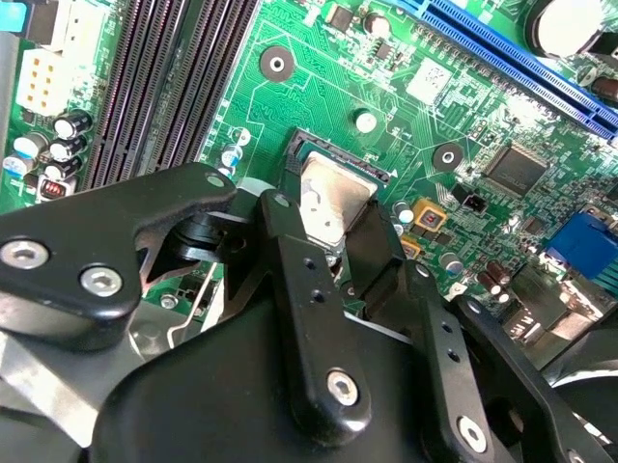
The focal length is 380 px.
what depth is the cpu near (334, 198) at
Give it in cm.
Estimated at 15.0 centimeters.
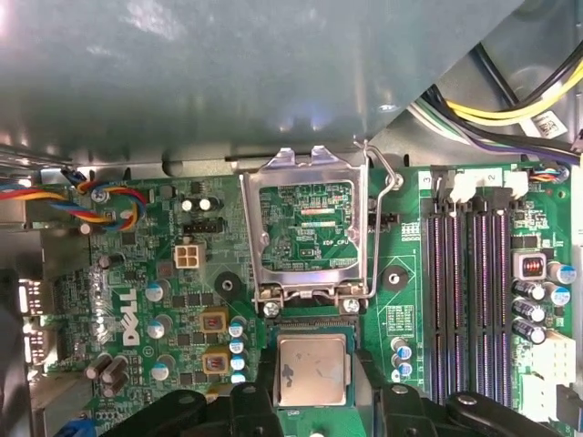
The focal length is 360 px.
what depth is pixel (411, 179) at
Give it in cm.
Estimated at 15.7 centimeters.
